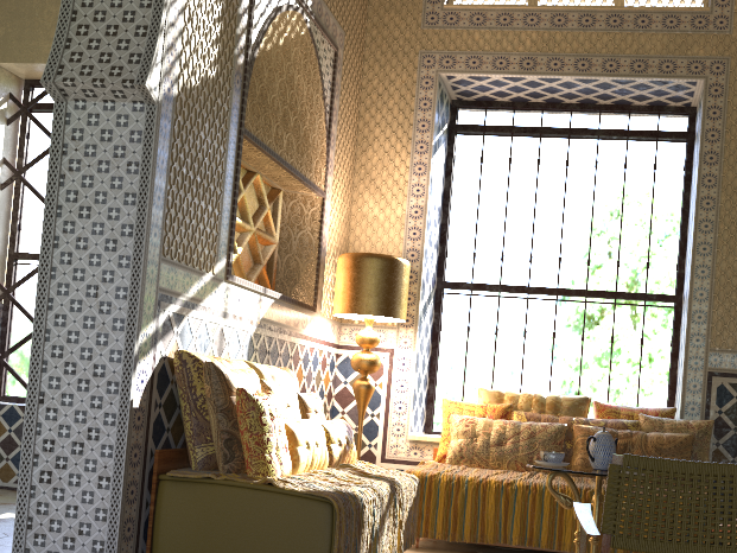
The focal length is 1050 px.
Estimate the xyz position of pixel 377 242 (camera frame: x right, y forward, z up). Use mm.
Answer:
(108, 11549, 361)

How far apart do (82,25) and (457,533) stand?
5.46 m

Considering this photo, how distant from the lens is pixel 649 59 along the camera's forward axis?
11.1 metres

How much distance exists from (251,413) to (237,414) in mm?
103

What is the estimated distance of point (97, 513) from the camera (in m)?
6.52

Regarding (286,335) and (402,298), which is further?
(402,298)

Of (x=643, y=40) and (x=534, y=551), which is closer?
(x=534, y=551)

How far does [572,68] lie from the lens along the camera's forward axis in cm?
1132

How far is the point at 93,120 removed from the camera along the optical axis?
688 centimetres

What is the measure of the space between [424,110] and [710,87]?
302 cm

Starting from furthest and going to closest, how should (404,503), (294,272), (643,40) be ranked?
(643,40), (294,272), (404,503)

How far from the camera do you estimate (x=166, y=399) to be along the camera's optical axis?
7167 millimetres

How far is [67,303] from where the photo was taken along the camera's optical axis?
6752 mm

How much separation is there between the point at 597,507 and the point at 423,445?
3617 millimetres

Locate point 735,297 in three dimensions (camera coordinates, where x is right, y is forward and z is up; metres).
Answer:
(3.76, 10.62, -0.21)

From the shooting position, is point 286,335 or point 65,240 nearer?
point 65,240

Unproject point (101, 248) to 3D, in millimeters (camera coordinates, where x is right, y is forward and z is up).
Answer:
(-1675, 6746, 167)

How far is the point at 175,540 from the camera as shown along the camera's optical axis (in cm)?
677

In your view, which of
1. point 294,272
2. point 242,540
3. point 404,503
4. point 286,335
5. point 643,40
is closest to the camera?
point 242,540

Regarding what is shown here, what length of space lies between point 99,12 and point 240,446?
115 inches

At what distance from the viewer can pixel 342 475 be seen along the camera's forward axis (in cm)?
796

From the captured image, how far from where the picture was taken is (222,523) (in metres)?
6.71

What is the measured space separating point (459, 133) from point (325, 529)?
22.8 feet
